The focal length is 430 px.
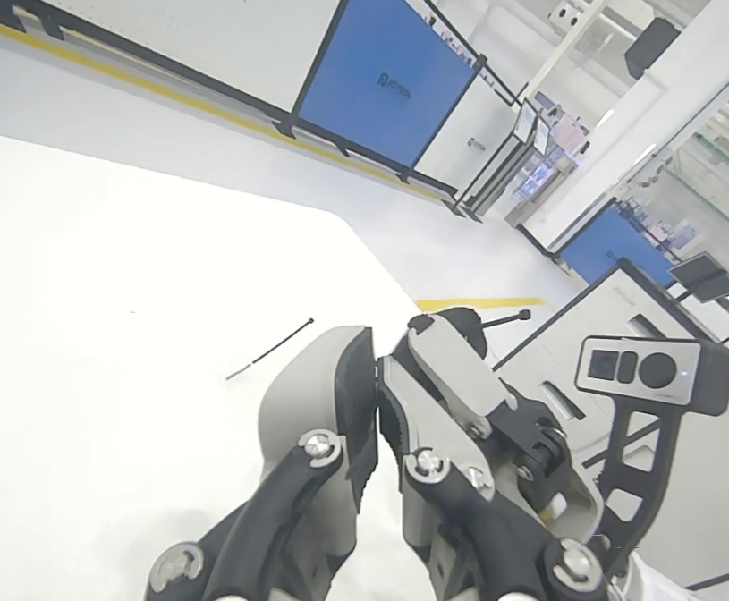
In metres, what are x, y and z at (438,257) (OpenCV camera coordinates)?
(0.453, -0.250, 2.494)

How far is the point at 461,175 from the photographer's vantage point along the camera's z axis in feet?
11.19

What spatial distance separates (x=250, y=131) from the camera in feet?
7.24

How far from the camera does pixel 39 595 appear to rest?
0.18 meters

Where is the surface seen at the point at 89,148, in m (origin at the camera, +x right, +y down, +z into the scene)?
(-0.892, -0.484, 1.409)

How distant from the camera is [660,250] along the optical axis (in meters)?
3.57

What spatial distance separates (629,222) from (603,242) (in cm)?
25.0

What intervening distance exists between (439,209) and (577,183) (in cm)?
126.9

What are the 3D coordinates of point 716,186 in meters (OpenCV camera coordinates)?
(3.495, -1.127, 4.094)

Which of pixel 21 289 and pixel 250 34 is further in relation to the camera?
pixel 250 34

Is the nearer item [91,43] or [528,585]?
[528,585]

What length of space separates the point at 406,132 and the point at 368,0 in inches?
31.55

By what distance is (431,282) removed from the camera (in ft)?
7.16

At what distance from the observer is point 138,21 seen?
1887mm

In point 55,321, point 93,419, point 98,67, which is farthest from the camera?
point 98,67

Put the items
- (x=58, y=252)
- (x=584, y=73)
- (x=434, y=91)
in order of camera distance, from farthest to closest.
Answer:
(x=584, y=73) → (x=434, y=91) → (x=58, y=252)

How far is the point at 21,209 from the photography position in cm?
34.3

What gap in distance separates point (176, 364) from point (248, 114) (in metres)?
2.31

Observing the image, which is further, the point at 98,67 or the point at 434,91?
the point at 434,91

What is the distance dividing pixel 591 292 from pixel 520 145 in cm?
271.7

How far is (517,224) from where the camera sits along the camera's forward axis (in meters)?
3.95

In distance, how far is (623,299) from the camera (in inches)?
32.26

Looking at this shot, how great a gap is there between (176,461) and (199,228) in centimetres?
27.5
